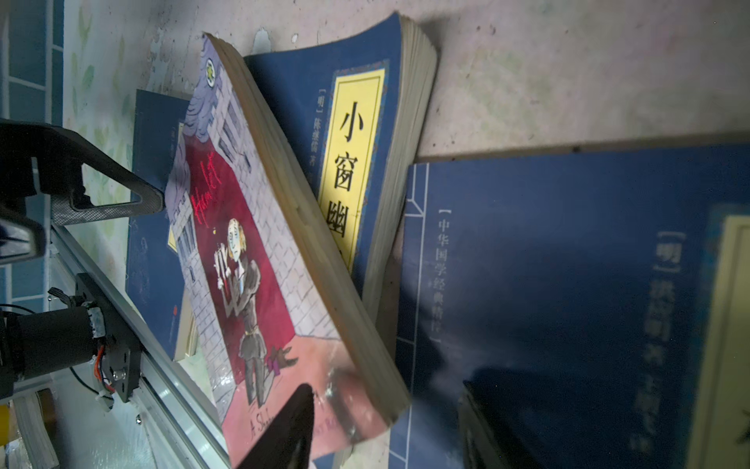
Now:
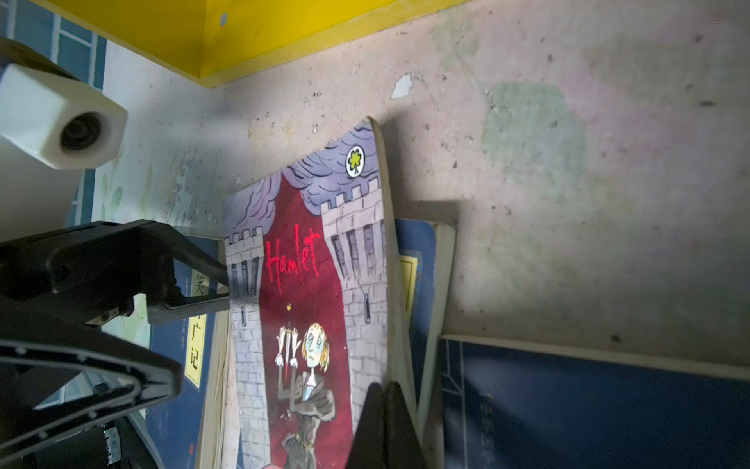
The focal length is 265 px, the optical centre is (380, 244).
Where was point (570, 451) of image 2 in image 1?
[514, 249]
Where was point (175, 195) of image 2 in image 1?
[149, 65]
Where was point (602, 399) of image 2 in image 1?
[552, 194]
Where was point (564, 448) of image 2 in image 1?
[510, 248]
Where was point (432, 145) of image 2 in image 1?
out of view
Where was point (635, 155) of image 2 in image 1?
out of view
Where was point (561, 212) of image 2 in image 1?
[547, 23]
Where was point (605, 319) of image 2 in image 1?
[569, 131]
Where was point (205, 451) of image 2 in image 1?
[182, 311]
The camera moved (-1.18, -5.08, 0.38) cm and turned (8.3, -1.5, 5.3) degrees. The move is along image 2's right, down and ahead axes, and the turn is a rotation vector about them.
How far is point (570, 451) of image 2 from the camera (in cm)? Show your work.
Match in image 1: (514, 249)
Lens distortion: small, but non-square pixels can throw off triangulation
Depth ≈ 8.3 cm
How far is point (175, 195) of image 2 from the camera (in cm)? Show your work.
Match in image 1: (149, 65)
Lens distortion: small, but non-square pixels can throw off triangulation
Depth ≈ 26.4 cm
